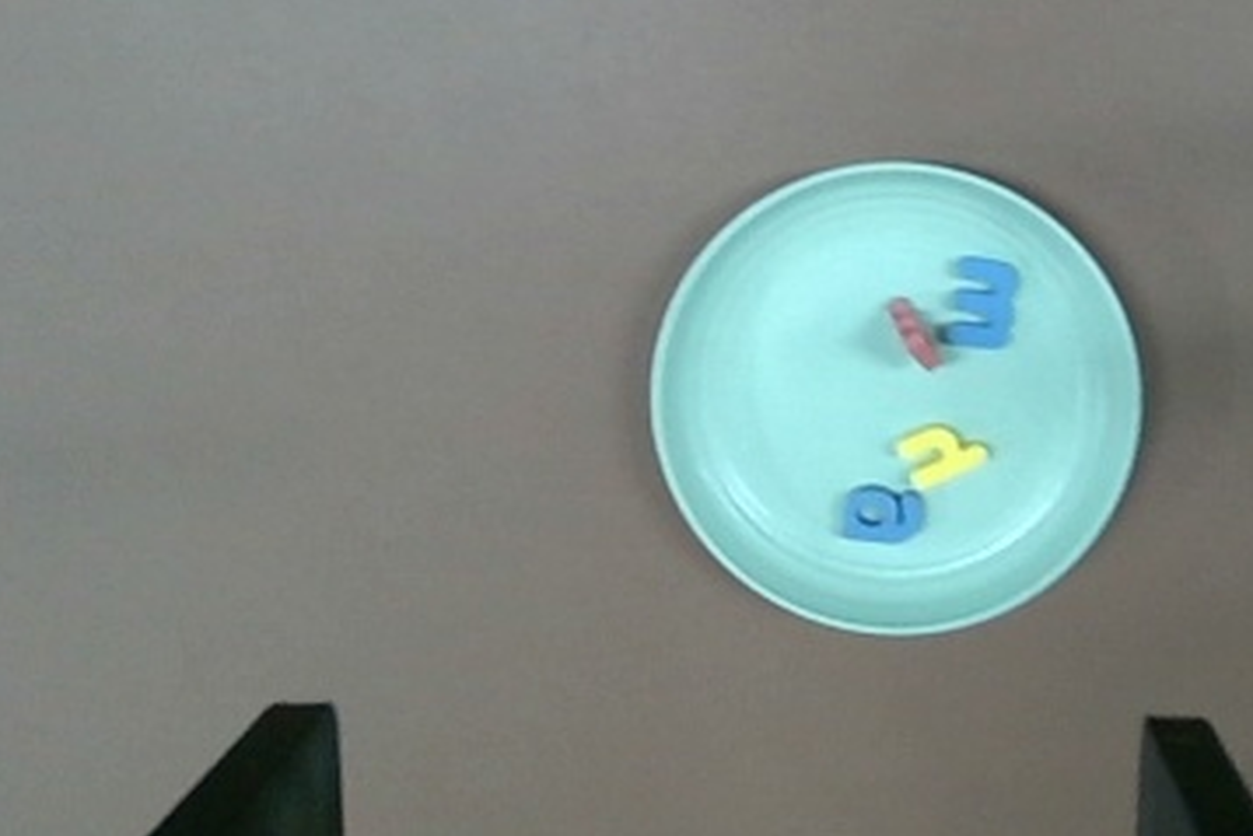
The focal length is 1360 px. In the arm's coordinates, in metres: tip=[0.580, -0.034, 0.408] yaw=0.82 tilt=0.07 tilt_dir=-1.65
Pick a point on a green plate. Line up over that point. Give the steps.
Green plate: at (768, 397)
Going straight down, the gripper lands at: (858, 290)
Offset right in the image ≈ -0.039 m
Offset up in the image ≈ -0.046 m
Image right, in the arm's axes = (cos(yaw), sin(yaw)) = (cos(0.82), sin(0.82)) = (0.682, 0.731)
Image up, in the arm's axes = (-sin(yaw), cos(yaw)) = (-0.731, 0.682)
Move = offset right · image right + offset up · image up = -0.039 · (0.682, 0.731) + (-0.046) · (-0.731, 0.682) = (0.007, -0.060) m
New position = tip + move = (0.580, -0.034) + (0.007, -0.060) = (0.587, -0.094) m
Distance to move = √(0.007² + (-0.060)²) = 0.060 m
Lined up before the move (within 0.02 m)? 0.060 ≥ 0.02, so no
